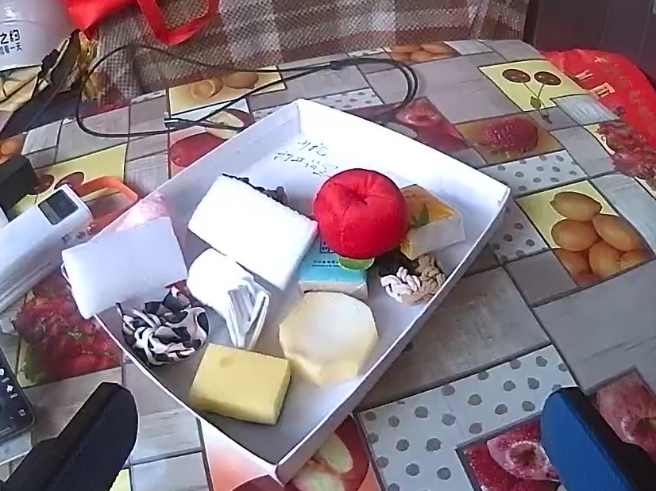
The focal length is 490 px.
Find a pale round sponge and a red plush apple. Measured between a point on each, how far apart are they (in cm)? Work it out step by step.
Pale round sponge: pixel (329, 336), depth ~ 32.8 cm
Red plush apple: pixel (361, 213), depth ~ 34.1 cm
Difference in the image plane ~ 8.7 cm
Depth difference = 34.1 - 32.8 = 1.3 cm
Total distance = sqrt(difference in the image plane**2 + depth difference**2) = sqrt(8.7**2 + 1.3**2) = 8.8 cm
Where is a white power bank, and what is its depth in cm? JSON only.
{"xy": [24, 245], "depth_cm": 38.8}
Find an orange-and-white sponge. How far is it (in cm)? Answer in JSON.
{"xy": [433, 221], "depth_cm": 36.9}
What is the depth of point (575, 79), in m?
0.794
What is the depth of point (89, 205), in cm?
47.4
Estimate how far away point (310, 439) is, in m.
0.274
